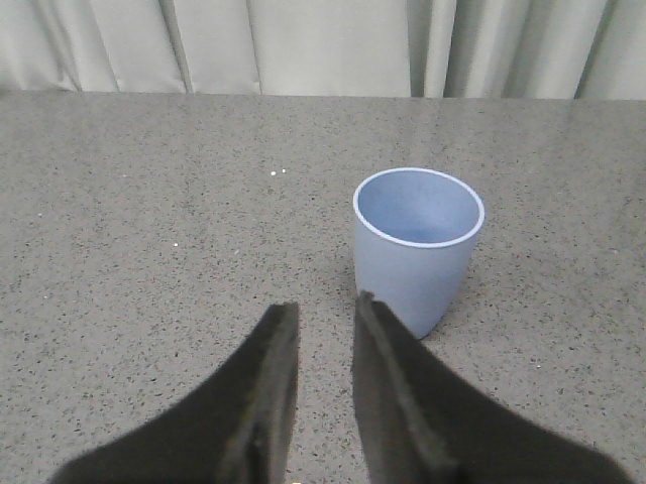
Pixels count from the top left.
Q1. Compute the depth of point (621, 142) in camera coordinates.
A: 7.0 in
B: 12.4 in
C: 3.9 in
D: 22.1 in
A1. D

Q2. Compute the depth of point (318, 235) in camera coordinates.
A: 33.3 in
B: 4.5 in
C: 17.1 in
D: 8.7 in
A2. C

Q3. Compute the depth of point (406, 435) in camera coordinates.
A: 2.9 in
B: 4.9 in
A3. A

Q4. Compute the depth of point (206, 62) in camera coordinates.
A: 50.9 in
B: 24.0 in
A4. B

Q5. Compute the depth of point (212, 166) in camera coordinates.
A: 10.7 in
B: 20.2 in
C: 5.6 in
D: 3.0 in
A5. B

Q6. Compute the depth of point (246, 257) in camera coordinates.
A: 33.8 in
B: 16.1 in
A6. B

